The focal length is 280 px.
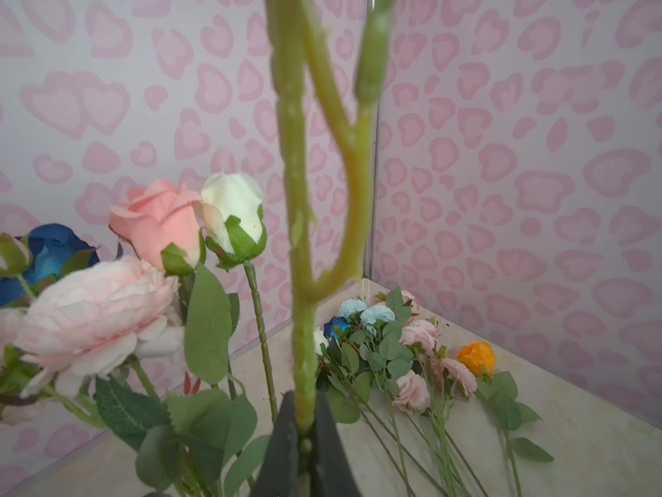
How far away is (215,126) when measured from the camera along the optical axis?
1.594ft

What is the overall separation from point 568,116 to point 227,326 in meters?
0.628

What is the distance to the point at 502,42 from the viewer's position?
1.757 ft

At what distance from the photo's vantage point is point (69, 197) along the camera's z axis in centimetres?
36.4

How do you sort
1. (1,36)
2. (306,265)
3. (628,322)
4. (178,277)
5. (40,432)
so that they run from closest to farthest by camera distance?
(306,265), (178,277), (1,36), (40,432), (628,322)

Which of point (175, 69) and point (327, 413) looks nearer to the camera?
point (327, 413)

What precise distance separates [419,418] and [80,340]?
527 mm

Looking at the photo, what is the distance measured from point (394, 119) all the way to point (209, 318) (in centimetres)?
69.7

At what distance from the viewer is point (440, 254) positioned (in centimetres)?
75.5

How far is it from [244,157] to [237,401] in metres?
0.488

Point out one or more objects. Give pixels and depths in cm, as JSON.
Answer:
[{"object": "branched stem", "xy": [303, 257], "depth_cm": 6.3}]

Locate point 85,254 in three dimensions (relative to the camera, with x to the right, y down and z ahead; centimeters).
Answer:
(-19.4, 0.4, 20.0)

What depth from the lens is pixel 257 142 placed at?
55.2 cm

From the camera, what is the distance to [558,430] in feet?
1.630

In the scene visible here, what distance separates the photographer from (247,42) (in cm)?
48.7

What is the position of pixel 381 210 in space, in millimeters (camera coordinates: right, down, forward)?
(142, -104, 838)

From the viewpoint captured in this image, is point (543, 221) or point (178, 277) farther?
point (543, 221)

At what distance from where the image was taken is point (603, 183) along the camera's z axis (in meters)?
0.512
